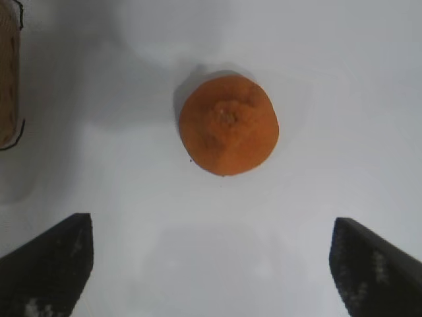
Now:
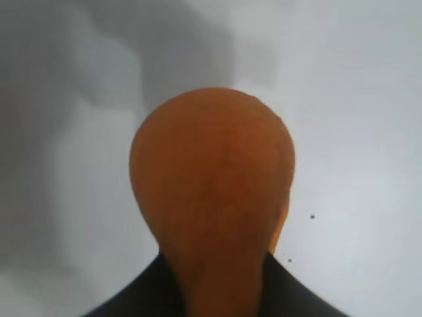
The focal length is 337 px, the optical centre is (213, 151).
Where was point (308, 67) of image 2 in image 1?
[266, 23]
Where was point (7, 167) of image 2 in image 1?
[59, 102]
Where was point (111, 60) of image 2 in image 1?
[138, 23]
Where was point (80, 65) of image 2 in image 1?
[118, 27]
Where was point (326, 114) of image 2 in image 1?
[280, 54]
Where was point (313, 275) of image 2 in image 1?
[279, 174]
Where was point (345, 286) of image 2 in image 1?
[303, 181]
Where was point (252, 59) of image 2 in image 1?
[231, 19]
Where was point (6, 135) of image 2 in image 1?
[61, 78]
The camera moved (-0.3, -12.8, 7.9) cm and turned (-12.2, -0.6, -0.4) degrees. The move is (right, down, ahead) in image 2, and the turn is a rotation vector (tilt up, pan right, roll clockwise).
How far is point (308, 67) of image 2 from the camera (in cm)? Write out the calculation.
In image 1: (266, 23)
Lens distortion: small
With the camera's turn undone = (266, 23) rotated by (12.2, 0.6, 0.4) degrees = (277, -68)
Parallax in y = -68 - 67 = -135 px
Pixels from centre = -68 - 151 = -219 px
Depth = (focal length * move down - pixels from centre * move ahead) / parallax = (337 * (-12.8) - (-219) * 7.9) / (-135) = (-4313.6 - (-1730.1)) / (-135) = -2583.5 / (-135) = 19.1 cm
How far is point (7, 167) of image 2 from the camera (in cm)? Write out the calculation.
In image 1: (59, 102)
Lens distortion: small
With the camera's turn undone = (59, 102) rotated by (12.2, 0.6, 0.4) degrees = (55, 24)
Parallax in y = 24 - 167 = -143 px
Pixels from centre = 24 - 151 = -127 px
Depth = (focal length * move down - pixels from centre * move ahead) / parallax = (337 * (-12.8) - (-127) * 7.9) / (-143) = (-4313.6 - (-1003.3)) / (-143) = -3310.3 / (-143) = 23.1 cm
